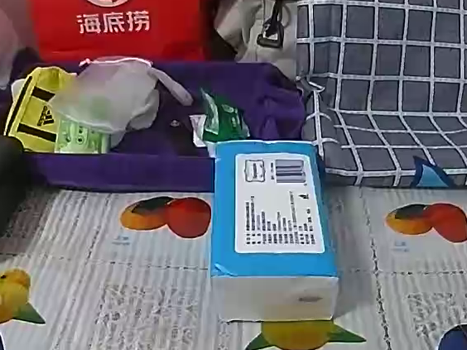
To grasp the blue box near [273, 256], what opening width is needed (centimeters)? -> ~8.7 centimeters
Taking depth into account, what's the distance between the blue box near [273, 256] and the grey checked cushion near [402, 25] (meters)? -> ~0.352 meters
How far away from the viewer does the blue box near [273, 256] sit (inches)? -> ~13.9 inches
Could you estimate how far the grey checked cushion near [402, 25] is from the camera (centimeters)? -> ~55.1 centimeters
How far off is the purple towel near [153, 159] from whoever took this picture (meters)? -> ~0.483 meters
